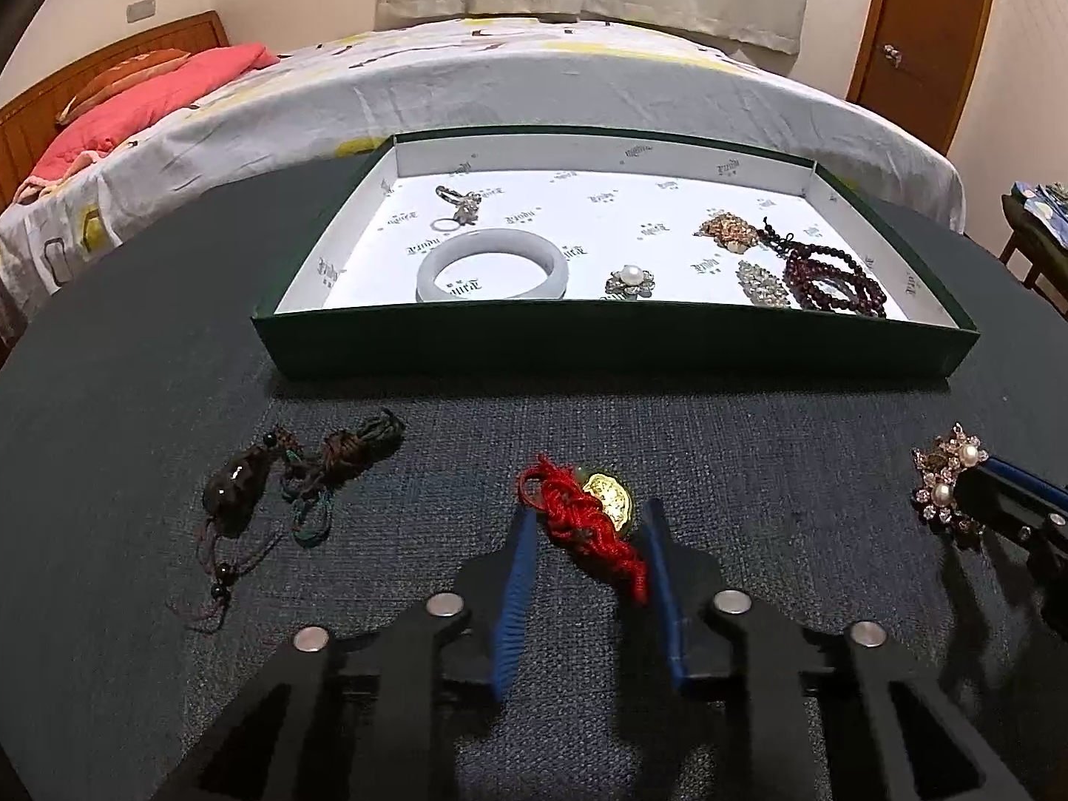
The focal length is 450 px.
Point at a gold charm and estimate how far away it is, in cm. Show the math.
Position in the image: (606, 489)
Endpoints: (592, 474), (630, 520)
Apparent size = √((630 − 592)² + (520 − 474)²) = 60 px
Physical size ≈ 1.8 cm
Distance = focal length × physical size / apparent size = 450 × 1.8 / 60 = 13.5 cm
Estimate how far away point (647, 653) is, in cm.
10.8
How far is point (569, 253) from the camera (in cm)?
22.2
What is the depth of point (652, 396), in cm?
16.6
